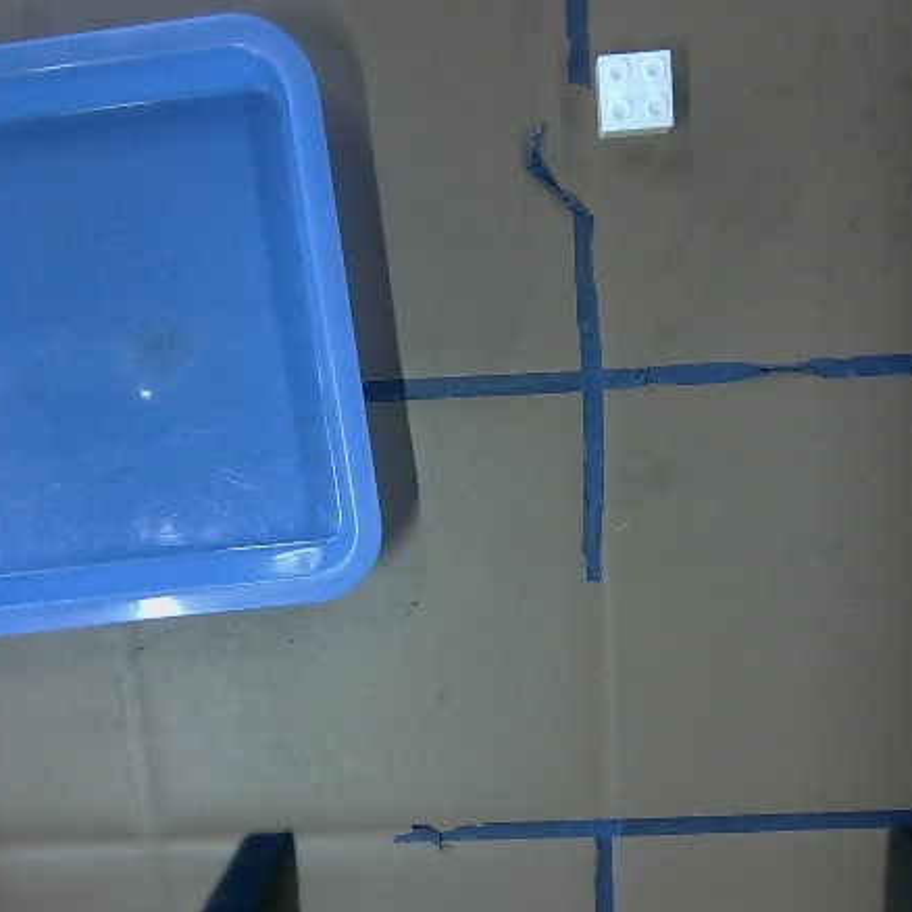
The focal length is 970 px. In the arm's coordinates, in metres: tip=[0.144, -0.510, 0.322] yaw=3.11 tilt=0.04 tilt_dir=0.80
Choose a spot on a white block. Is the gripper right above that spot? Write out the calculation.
White block: pixel (631, 82)
Spot straight below the gripper: (559, 521)
Gap right in the image ≈ 0.035 m
Gap up in the image ≈ 0.200 m
Image right, in the arm's axes = (cos(yaw), sin(yaw)) = (cos(3.11), sin(3.11)) = (-1.000, 0.032)
Image up, in the arm's axes = (-sin(yaw), cos(yaw)) = (-0.032, -1.000)
Move = gap right * image right + gap up * image up = 0.035 * (-1.000, 0.032) + 0.200 * (-0.032, -1.000) = (-0.041, -0.199) m
Target = tip + move = (0.144, -0.510) + (-0.041, -0.199) = (0.103, -0.709) m
Length of the move = sqrt((-0.041)^2 + (-0.199)^2) = 0.203 m
Lined up (within 0.02 m)? 0.203 >= 0.02, so no
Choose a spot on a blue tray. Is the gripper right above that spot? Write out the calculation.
Blue tray: pixel (105, 417)
Spot straight below the gripper: (559, 521)
Gap right in the image ≈ -0.224 m
Gap up in the image ≈ 0.057 m
Image right, in the arm's axes = (cos(yaw), sin(yaw)) = (cos(3.11), sin(3.11)) = (-1.000, 0.032)
Image up, in the arm's axes = (-sin(yaw), cos(yaw)) = (-0.032, -1.000)
Move = gap right * image right + gap up * image up = -0.224 * (-1.000, 0.032) + 0.057 * (-0.032, -1.000) = (0.222, -0.064) m
Target = tip + move = (0.144, -0.510) + (0.222, -0.064) = (0.366, -0.574) m
Length of the move = sqrt(0.222^2 + (-0.064)^2) = 0.231 m
Lined up (within 0.02 m)? 0.231 >= 0.02, so no
